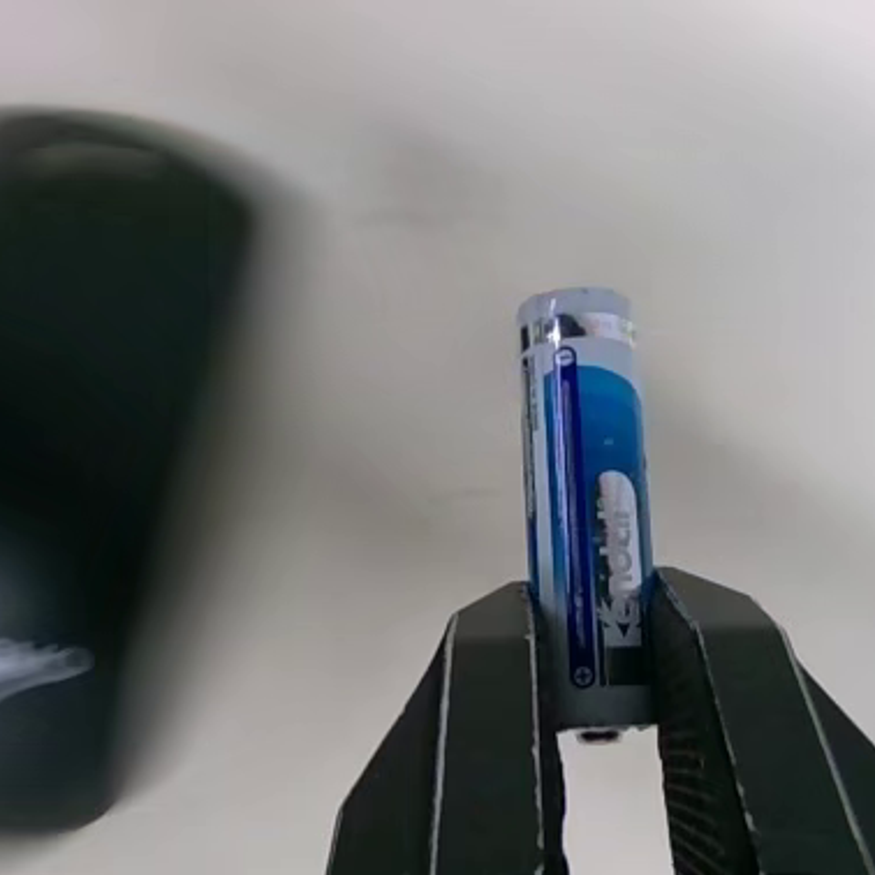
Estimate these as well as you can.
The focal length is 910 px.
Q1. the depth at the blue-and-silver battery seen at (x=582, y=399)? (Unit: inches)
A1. 3.7

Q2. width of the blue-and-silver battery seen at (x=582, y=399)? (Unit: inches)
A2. 0.5

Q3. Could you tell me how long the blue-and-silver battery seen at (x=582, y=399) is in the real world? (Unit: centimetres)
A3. 4.6

